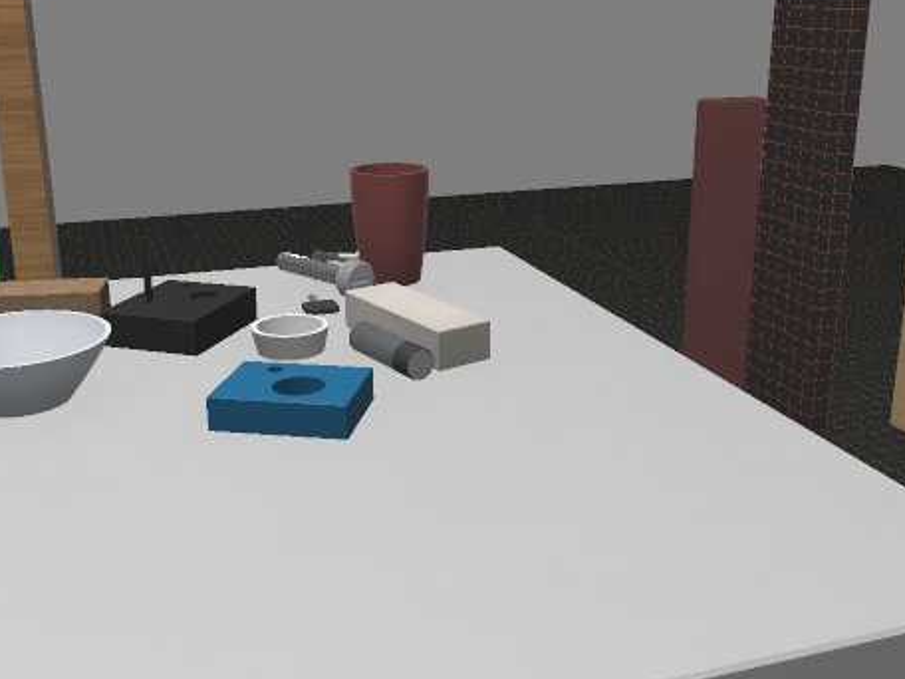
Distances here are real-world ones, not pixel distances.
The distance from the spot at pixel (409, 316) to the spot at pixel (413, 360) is 51 millimeters.
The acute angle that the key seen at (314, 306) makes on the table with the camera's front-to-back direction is 19 degrees.
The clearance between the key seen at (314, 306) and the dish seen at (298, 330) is 55 millimeters.
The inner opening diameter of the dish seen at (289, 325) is 44 millimeters.
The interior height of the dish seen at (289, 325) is 15 millimeters.
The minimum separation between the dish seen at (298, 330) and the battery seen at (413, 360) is 16 millimeters.
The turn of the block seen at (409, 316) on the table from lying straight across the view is 54 degrees.
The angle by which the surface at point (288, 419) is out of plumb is 0 degrees.
